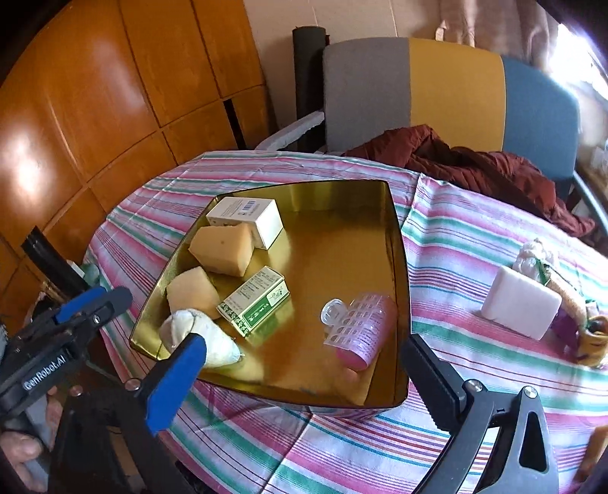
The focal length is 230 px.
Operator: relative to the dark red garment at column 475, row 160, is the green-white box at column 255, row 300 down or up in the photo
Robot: down
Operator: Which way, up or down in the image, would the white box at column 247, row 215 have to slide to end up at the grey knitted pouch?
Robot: down
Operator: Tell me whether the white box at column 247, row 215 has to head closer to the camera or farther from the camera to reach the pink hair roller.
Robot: closer
